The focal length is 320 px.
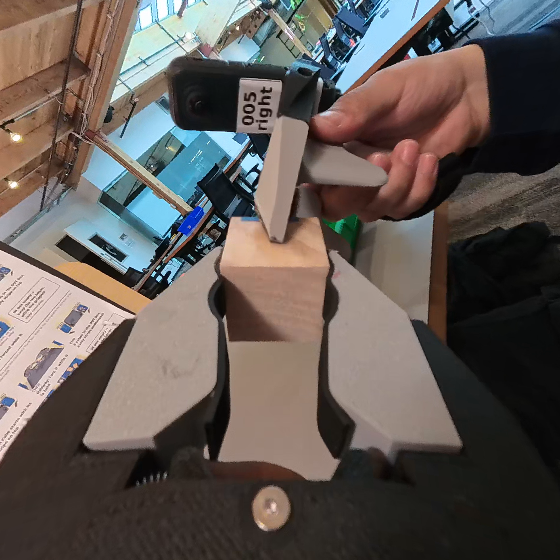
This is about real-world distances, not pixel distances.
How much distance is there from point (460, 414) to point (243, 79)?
0.766 feet

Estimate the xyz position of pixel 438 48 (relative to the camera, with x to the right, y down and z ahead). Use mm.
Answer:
(1518, -2241, 3174)

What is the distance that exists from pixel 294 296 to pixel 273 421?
0.305m

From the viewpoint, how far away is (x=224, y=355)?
0.265ft

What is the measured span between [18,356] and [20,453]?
0.609 m

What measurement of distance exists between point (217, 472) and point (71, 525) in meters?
0.081

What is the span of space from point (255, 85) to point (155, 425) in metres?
0.230

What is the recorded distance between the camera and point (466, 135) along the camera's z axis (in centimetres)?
22.1

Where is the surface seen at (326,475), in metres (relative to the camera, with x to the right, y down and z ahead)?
(0.039, 0.168, 0.280)

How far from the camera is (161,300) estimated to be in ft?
0.326

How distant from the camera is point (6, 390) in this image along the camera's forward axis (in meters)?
0.502

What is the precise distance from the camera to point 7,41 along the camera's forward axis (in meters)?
3.526

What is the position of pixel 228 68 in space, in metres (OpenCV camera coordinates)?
(-0.035, -0.141, 0.217)

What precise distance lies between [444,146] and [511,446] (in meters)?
0.209

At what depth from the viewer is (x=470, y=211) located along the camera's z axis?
1.521 m

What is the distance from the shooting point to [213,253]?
125 millimetres

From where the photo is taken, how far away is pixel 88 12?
4196mm

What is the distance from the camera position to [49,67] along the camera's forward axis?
14.620ft
